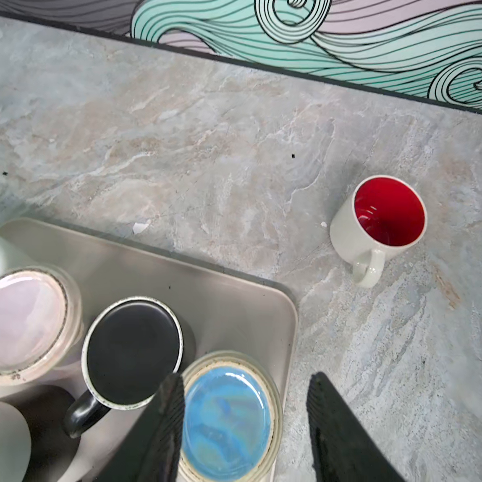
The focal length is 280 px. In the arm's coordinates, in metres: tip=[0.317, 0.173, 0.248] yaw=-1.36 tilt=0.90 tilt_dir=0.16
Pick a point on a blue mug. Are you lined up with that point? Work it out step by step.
Blue mug: at (227, 419)
Going straight down, the gripper lands at: (230, 377)
Gap right in the image ≈ -0.002 m
Gap up in the image ≈ -0.025 m
Image right, in the arm's axes = (cos(yaw), sin(yaw)) = (cos(-1.36), sin(-1.36)) = (0.209, -0.978)
Image up, in the arm's axes = (-sin(yaw), cos(yaw)) = (0.978, 0.209)
Move = gap right · image right + gap up · image up = -0.002 · (0.209, -0.978) + (-0.025) · (0.978, 0.209) = (-0.025, -0.003) m
Target = tip + move = (0.317, 0.173) + (-0.025, -0.003) = (0.292, 0.170) m
Distance to move = √((-0.025)² + (-0.003)²) = 0.025 m
Lined up (within 0.02 m)? 0.025 ≥ 0.02, so no
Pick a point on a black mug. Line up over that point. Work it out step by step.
Black mug: at (135, 349)
Going straight down, the gripper lands at: (230, 377)
Gap right in the image ≈ -0.078 m
Gap up in the image ≈ 0.019 m
Image right, in the arm's axes = (cos(yaw), sin(yaw)) = (cos(-1.36), sin(-1.36)) = (0.209, -0.978)
Image up, in the arm's axes = (-sin(yaw), cos(yaw)) = (0.978, 0.209)
Move = gap right · image right + gap up · image up = -0.078 · (0.209, -0.978) + 0.019 · (0.978, 0.209) = (0.002, 0.080) m
Target = tip + move = (0.317, 0.173) + (0.002, 0.080) = (0.319, 0.253) m
Distance to move = √(0.002² + 0.080²) = 0.080 m
Already lined up (within 0.02 m)? 0.080 ≥ 0.02, so no
